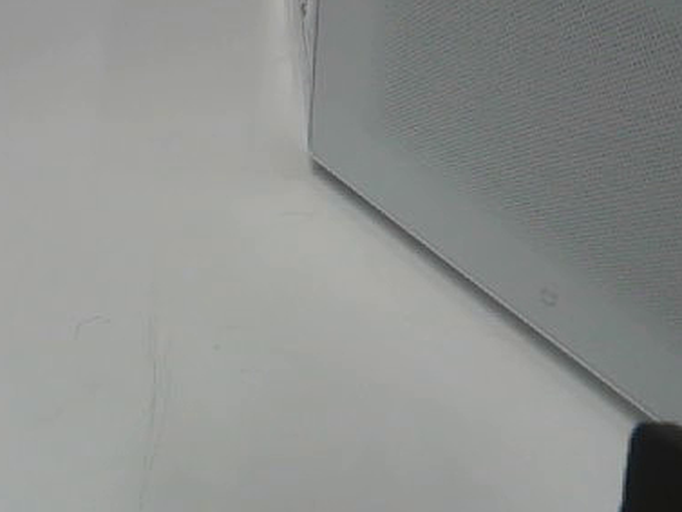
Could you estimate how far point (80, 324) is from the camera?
Depth: 45.8 cm.
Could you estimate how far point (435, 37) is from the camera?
Depth: 42.0 cm.
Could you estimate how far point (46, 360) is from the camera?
Depth: 43.9 cm.
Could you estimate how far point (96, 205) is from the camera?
Depth: 52.3 cm.
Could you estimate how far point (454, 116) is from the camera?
Depth: 43.4 cm.
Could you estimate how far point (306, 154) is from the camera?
Depth: 56.9 cm.
